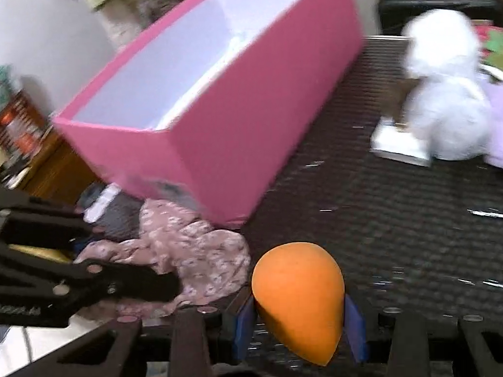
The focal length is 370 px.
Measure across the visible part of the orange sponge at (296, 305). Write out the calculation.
True span ≈ 4.3 cm
Edge pixels: (294, 352), (300, 242)
Apparent span = √((300 - 294)² + (352 - 242)²) = 110 px
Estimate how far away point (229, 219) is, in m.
0.28
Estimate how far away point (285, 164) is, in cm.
31.5
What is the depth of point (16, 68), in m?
1.05
